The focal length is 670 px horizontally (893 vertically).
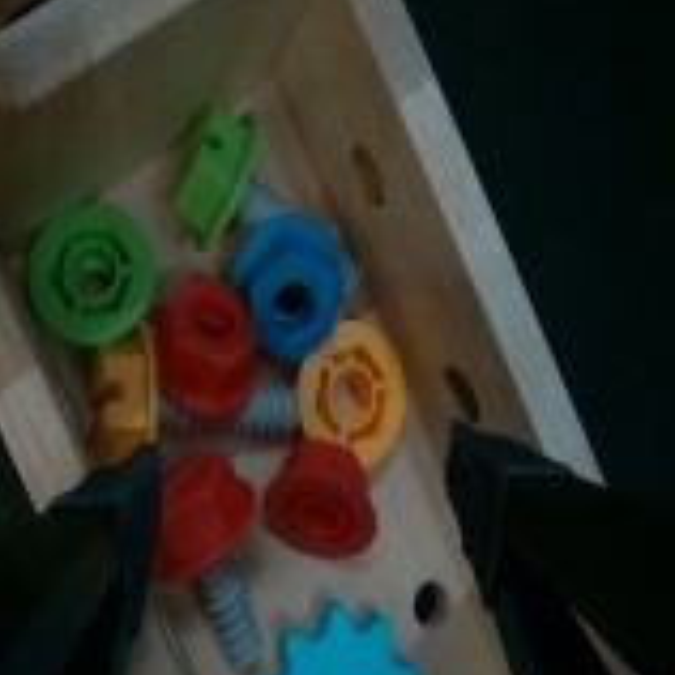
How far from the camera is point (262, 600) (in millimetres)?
192

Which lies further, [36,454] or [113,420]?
[113,420]

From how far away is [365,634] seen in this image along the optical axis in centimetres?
19.2

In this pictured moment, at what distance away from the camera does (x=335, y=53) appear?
168 millimetres

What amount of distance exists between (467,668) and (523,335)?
0.093 meters

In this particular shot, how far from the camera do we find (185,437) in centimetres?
18.1

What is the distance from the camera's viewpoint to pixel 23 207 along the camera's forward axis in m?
0.153

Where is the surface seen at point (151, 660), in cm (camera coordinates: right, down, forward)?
(-3.7, 4.8, 12.8)

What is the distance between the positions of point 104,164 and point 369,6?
0.072 metres

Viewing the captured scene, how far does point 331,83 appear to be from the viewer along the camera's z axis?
0.175 metres

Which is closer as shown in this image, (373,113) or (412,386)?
(373,113)

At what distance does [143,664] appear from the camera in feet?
0.417

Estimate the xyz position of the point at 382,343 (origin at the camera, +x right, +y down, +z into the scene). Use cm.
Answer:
(1.3, 0.2, 19.7)

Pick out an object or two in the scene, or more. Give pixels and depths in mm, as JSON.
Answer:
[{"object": "toolbox", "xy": [44, 19], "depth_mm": 116}]

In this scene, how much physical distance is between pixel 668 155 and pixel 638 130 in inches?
0.53

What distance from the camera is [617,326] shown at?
0.786 feet

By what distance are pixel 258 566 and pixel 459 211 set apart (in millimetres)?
95
